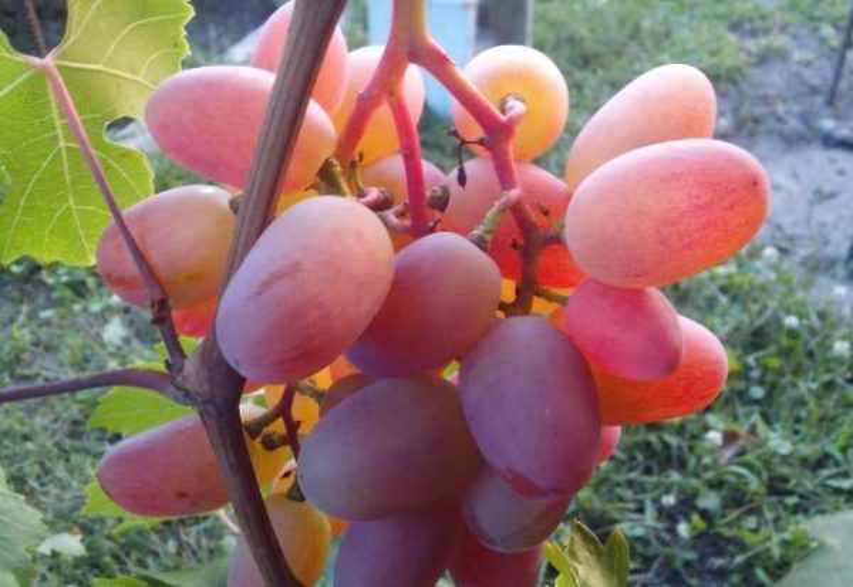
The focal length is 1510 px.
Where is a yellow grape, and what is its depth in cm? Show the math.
Pixel: (644, 118)
Edges: (566, 161), (710, 83)
Apparent size = sqrt((710 - 566)^2 + (161 - 83)^2) = 164 px
Physical size ≈ 2.6 cm
Distance = focal length * physical size / apparent size = 1510 * 2.6 / 164 = 23.9 cm
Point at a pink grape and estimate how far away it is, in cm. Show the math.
Pixel: (666, 212)
Edges: (567, 243), (766, 178)
Apparent size = sqrt((766 - 567)^2 + (243 - 178)^2) = 209 px
Physical size ≈ 3.1 cm
Distance = focal length * physical size / apparent size = 1510 * 3.1 / 209 = 22.4 cm
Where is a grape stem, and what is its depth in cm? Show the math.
Pixel: (115, 211)
Edges: (44, 57), (181, 370)
Apparent size = sqrt((181 - 44)^2 + (370 - 57)^2) = 342 px
Physical size ≈ 5.3 cm
Distance = focal length * physical size / apparent size = 1510 * 5.3 / 342 = 23.4 cm
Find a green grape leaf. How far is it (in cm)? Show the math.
Pixel: (134, 410)
Edges: (90, 415), (191, 408)
Apparent size = sqrt((191 - 90)^2 + (415 - 408)^2) = 101 px
Physical size ≈ 2.1 cm
Distance = focal length * physical size / apparent size = 1510 * 2.1 / 101 = 31.4 cm
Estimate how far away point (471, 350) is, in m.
0.23
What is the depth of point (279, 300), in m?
0.21
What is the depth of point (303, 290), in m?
0.21
